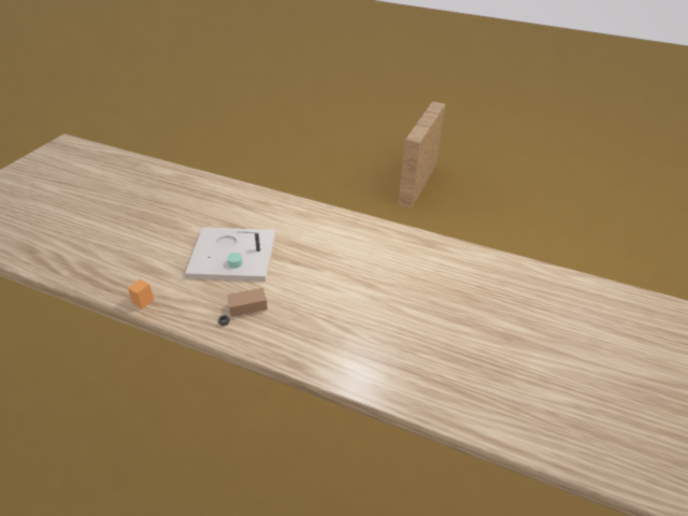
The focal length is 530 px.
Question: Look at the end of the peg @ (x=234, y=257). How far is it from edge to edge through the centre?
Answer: ~3.1 cm

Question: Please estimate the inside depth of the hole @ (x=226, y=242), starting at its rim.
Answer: ~0.7 cm

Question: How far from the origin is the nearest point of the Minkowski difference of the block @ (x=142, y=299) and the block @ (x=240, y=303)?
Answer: ~15.0 cm

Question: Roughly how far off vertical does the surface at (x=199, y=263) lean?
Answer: ~90°

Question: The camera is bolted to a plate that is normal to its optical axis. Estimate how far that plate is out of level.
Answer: ~49°

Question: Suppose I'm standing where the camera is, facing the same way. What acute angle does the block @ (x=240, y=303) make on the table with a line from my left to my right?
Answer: ~18°

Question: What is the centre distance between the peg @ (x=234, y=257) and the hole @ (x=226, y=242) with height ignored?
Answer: ~7.8 cm

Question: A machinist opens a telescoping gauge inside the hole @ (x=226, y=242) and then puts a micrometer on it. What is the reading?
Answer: ~4.8 cm

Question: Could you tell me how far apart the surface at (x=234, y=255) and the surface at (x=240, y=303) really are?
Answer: ~14.0 cm

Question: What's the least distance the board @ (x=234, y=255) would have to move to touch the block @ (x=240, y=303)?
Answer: ~4.6 cm

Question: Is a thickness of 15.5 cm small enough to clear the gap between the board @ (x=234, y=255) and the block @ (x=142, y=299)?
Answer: no

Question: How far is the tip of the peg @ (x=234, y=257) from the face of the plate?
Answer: ~1.8 cm

